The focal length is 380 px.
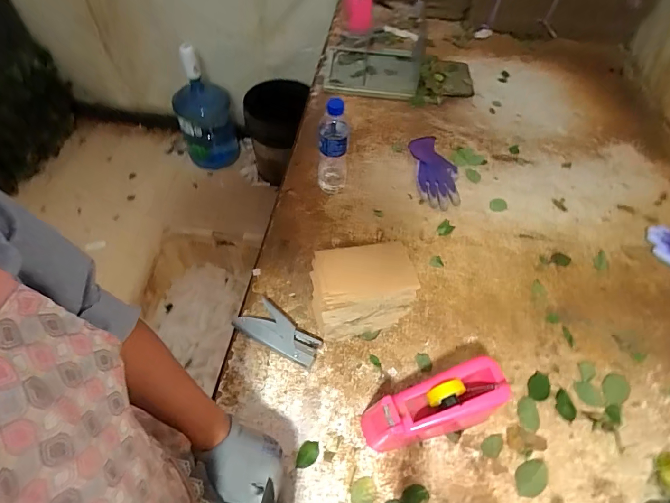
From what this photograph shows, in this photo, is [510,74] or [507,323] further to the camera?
[510,74]

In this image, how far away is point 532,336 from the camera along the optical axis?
682mm

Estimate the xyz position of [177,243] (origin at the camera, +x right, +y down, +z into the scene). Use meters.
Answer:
(-0.543, -0.027, 1.299)

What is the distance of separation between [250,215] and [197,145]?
0.462m

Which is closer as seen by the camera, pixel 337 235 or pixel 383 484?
pixel 383 484

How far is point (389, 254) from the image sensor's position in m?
0.587

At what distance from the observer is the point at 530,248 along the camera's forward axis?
0.796 metres

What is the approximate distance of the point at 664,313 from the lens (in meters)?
0.721

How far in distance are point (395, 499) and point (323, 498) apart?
0.333 ft

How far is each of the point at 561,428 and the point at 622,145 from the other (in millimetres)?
808

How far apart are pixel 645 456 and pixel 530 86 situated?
3.244 ft

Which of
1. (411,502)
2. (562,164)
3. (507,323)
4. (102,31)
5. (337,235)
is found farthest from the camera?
(102,31)

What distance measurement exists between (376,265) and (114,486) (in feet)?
1.361

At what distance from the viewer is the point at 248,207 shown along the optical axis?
1898 mm

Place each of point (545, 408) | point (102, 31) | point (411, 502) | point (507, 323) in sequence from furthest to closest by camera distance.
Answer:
point (102, 31) → point (507, 323) → point (545, 408) → point (411, 502)

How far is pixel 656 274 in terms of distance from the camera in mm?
776

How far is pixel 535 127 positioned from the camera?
1083 millimetres

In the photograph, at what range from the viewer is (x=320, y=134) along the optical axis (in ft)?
2.409

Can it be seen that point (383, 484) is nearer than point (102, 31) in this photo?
Yes

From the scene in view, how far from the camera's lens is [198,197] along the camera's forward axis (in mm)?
1901

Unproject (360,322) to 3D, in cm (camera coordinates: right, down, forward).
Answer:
(4.2, 11.6, 61.6)

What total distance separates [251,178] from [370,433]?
60.31 inches

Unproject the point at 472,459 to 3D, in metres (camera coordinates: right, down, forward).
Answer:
(0.207, 0.311, 0.565)
